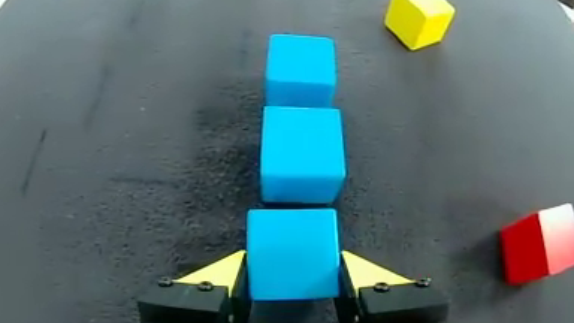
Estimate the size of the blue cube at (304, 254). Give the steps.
Actual span ≈ 3.0 cm
Edge pixels: (247, 254), (340, 254)
Apparent span = 340 − 247 = 93 px
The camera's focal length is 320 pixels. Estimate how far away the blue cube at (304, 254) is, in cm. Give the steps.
Depth = focal length × actual span ÷ apparent span = 320 × 3.0 ÷ 93 = 10.3 cm
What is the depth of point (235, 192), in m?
0.137
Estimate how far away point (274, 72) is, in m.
0.133
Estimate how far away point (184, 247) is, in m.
0.122
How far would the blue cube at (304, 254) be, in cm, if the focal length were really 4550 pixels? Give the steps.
Depth = focal length × actual span ÷ apparent span = 4550 × 3.0 ÷ 93 = 146.8 cm
